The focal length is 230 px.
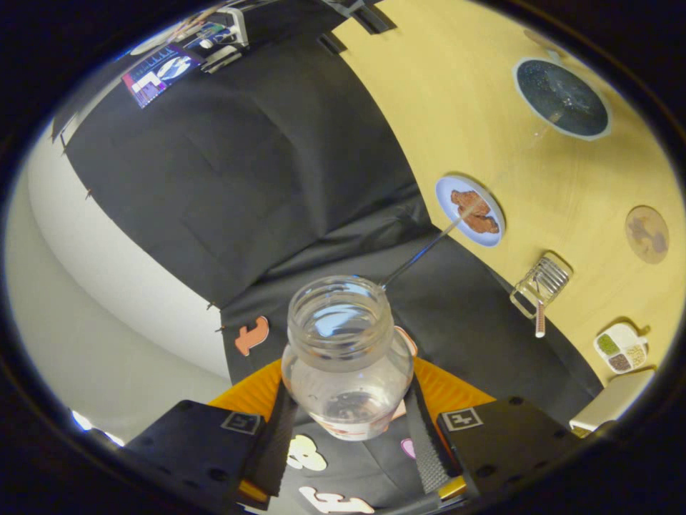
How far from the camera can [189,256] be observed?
122.5 centimetres

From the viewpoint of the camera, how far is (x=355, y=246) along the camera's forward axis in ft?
3.43

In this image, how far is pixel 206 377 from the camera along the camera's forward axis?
2357 millimetres

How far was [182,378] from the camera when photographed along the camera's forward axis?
2098 mm

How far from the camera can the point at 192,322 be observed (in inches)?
71.93

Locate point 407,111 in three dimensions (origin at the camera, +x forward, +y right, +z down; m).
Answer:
(0.378, 0.126, -0.344)

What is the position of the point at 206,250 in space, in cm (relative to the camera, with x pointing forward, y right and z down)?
(121.4, -80.6, -5.4)

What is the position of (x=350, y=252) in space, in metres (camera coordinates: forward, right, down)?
(1.044, 0.033, -0.028)

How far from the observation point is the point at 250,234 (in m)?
1.18

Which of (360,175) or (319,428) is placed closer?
(319,428)

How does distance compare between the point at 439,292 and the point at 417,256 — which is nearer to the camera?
the point at 439,292

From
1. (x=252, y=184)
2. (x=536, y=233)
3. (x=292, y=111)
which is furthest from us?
(x=252, y=184)

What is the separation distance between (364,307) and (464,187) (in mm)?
456

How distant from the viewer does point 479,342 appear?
0.53m

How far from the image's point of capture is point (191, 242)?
3.775ft

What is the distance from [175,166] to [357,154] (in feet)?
2.80

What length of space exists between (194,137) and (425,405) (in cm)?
114.4

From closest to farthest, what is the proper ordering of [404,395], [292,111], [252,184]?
[404,395] → [292,111] → [252,184]

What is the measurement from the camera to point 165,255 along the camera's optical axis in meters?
1.18

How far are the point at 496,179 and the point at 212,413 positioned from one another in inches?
18.18

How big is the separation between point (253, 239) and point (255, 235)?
34mm

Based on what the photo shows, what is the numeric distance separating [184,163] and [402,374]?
117.1 centimetres

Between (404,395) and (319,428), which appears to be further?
(319,428)
